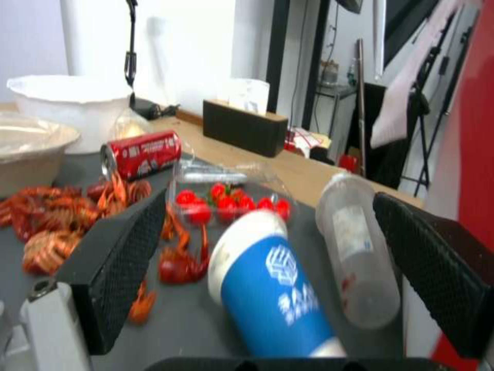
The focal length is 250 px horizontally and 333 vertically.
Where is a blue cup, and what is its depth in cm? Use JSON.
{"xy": [272, 288], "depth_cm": 20.1}
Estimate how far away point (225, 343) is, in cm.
23.8
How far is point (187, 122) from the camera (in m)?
0.831
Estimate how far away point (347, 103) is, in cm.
203.0
